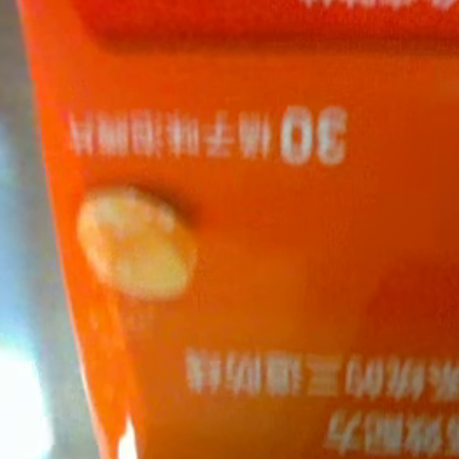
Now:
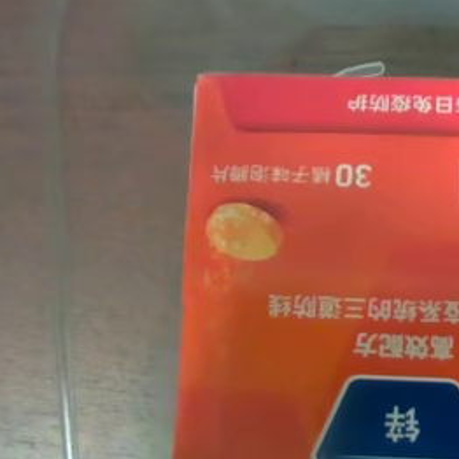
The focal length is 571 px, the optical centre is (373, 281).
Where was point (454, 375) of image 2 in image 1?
moved
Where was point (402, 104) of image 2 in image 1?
moved
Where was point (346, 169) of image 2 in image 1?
moved
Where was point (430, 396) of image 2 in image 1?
moved
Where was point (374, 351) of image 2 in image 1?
moved
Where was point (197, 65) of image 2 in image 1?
out of view
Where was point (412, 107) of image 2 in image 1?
moved
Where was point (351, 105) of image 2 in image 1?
moved
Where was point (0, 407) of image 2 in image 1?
out of view
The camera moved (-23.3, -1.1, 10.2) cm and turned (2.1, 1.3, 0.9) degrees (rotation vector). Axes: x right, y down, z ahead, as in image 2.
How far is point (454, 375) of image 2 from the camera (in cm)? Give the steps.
Same point in image 1: it moved, so can't triangulate
Depth by eye ≈ 7.5 cm
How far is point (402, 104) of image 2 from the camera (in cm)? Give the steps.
Same point in image 1: it moved, so can't triangulate
Depth by eye ≈ 8.0 cm
